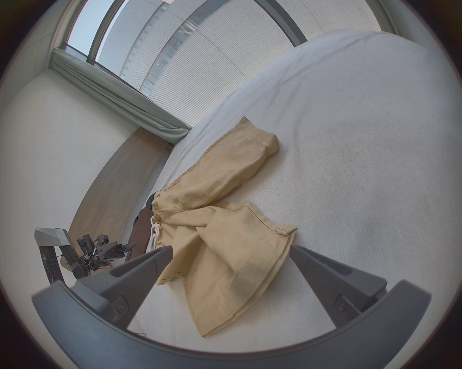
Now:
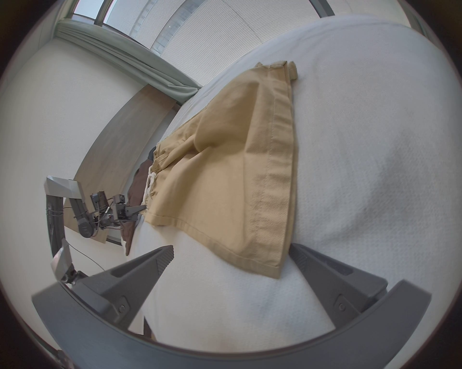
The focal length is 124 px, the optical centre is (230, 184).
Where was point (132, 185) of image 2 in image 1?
[133, 234]
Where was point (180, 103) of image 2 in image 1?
[172, 144]
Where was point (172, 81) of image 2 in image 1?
[163, 123]
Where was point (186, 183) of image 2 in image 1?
[192, 252]
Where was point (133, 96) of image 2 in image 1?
[127, 139]
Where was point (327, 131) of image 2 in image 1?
[303, 222]
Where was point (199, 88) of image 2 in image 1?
[189, 129]
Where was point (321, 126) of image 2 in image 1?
[298, 216]
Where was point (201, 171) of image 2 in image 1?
[203, 241]
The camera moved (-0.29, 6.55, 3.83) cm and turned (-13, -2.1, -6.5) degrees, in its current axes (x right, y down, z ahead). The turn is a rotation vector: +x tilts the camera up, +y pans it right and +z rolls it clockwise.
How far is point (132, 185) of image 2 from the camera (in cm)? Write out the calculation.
Match in image 1: (133, 234)
Lens distortion: too large to triangulate
Estimated depth ~ 50.6 cm
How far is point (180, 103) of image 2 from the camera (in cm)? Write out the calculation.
Match in image 1: (172, 144)
Lens distortion: too large to triangulate
Estimated depth ~ 115.7 cm
